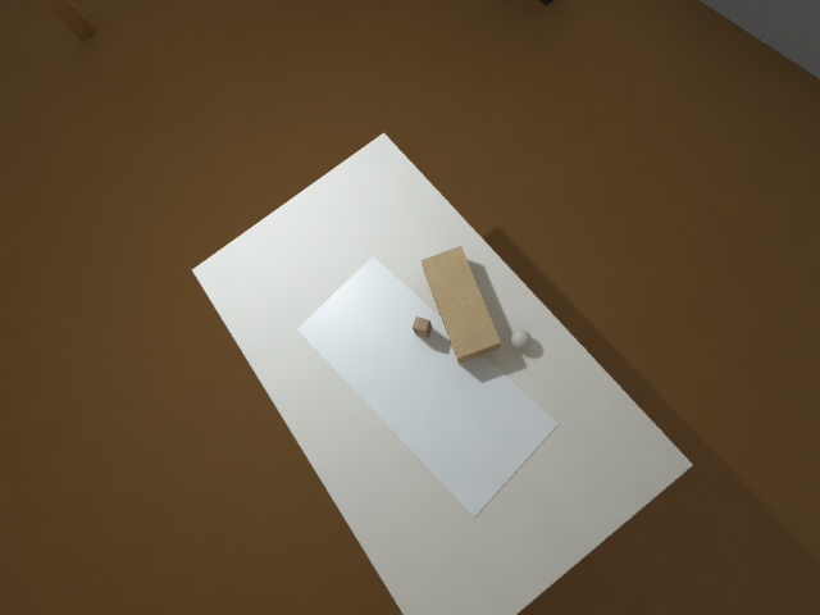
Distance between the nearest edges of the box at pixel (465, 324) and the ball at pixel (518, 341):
2.7 cm
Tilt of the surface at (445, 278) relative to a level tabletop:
0°
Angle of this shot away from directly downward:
19°
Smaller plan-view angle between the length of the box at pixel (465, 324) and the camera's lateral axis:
71°
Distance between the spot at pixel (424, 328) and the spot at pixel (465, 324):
8.8 cm
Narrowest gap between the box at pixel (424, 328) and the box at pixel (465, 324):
2.7 cm
